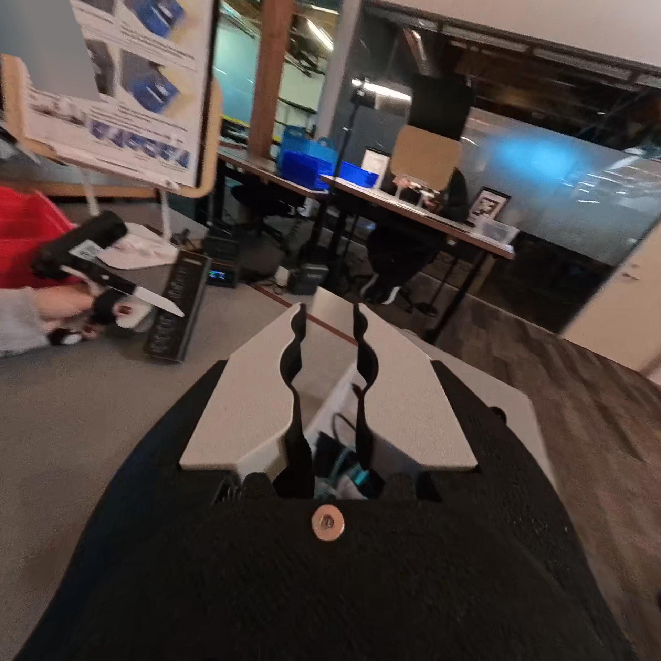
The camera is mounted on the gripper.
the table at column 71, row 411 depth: 1 foot
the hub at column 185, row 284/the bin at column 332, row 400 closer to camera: the bin
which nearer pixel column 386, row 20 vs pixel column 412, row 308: pixel column 412, row 308
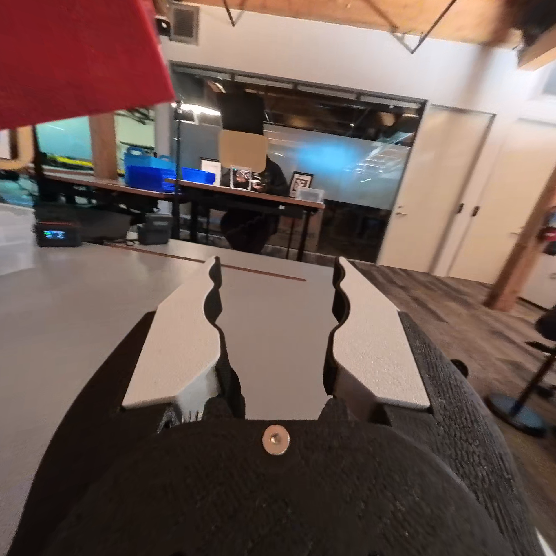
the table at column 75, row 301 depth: 1 foot
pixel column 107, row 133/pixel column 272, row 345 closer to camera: pixel column 272, row 345
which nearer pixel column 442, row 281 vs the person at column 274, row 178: the person at column 274, row 178
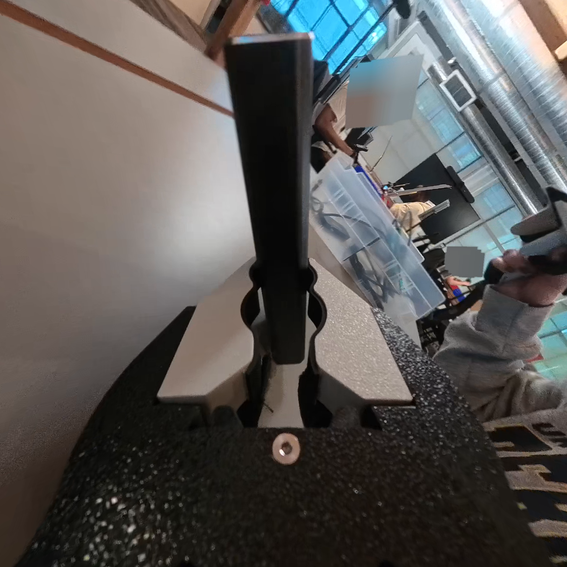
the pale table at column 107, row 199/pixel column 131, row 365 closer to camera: pixel column 131, row 365
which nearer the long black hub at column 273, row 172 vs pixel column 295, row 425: the long black hub at column 273, row 172
